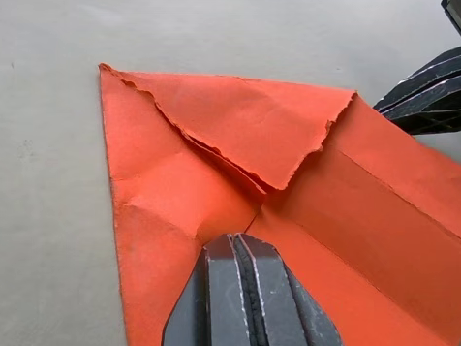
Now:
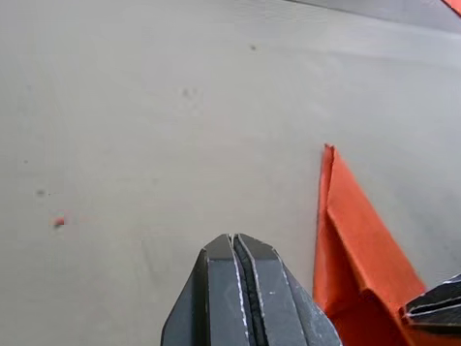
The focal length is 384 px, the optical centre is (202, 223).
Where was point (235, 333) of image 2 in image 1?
on the gripper
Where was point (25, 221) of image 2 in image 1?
out of view
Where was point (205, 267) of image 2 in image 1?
on the gripper
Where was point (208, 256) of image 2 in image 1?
on the gripper
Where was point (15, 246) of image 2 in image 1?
out of view
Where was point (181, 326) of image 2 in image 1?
on the gripper
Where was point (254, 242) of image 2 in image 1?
on the gripper
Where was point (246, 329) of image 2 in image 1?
on the gripper
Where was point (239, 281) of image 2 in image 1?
on the gripper
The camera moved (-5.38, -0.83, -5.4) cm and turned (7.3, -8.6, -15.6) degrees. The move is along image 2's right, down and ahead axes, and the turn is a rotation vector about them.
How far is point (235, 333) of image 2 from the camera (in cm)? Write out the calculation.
In image 1: it moves with the camera, so can't triangulate
Estimated depth ≈ 6.2 cm
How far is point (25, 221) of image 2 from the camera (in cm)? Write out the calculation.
In image 1: out of view, so can't triangulate
Estimated depth ≈ 11.4 cm
